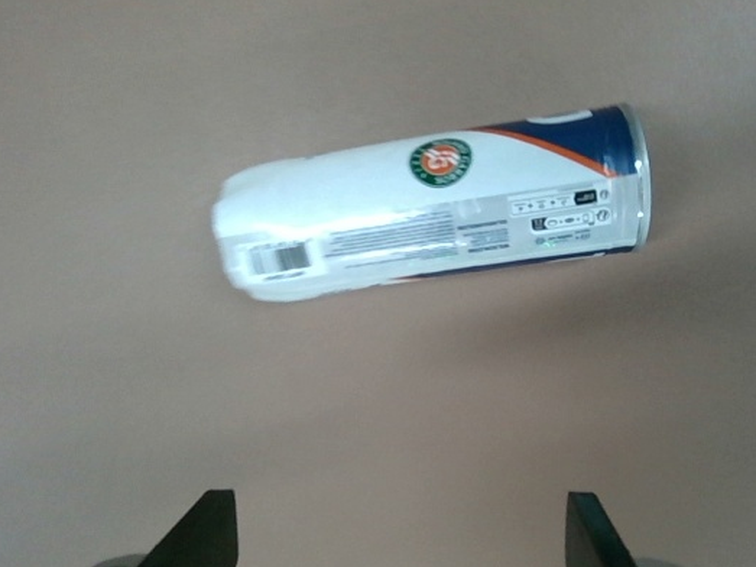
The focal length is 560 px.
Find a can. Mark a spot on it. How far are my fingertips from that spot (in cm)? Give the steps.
Where the fingertips would meet: at (401, 524), depth ≈ 16.4 cm
Can: at (539, 190), depth ≈ 25.7 cm
Forward = object depth - fingertip depth = 25.7 - 16.4 = 9.3 cm
Right of the fingertips ≈ 5.8 cm
Down from the fingertips ≈ -11.8 cm
Straight-line distance = √(forward² + right² + down²) = √(9.3² + 5.8² + (-11.8)²) = 16.1 cm
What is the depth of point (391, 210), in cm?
26.4
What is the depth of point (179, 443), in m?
0.382
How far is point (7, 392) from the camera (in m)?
0.381
